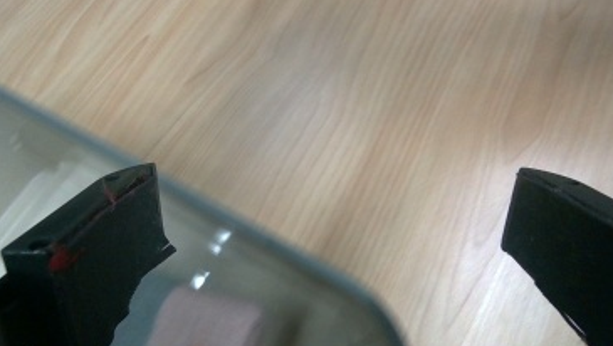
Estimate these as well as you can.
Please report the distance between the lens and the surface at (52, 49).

11.6 inches or so.

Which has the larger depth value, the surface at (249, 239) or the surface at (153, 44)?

The more distant is the surface at (153, 44).

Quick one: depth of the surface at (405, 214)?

Its depth is about 8.9 inches.

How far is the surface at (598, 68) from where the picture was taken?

Looks like 9.9 inches.

